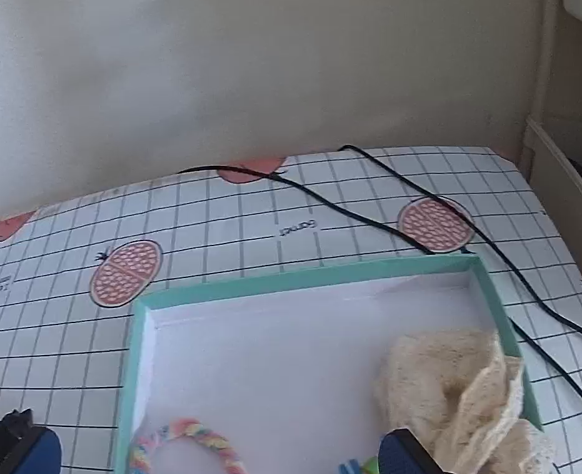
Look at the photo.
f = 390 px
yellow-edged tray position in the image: No yellow-edged tray in view
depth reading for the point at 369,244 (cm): 29
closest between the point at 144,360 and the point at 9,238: point at 144,360
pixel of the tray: 272,289
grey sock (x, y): Not in view
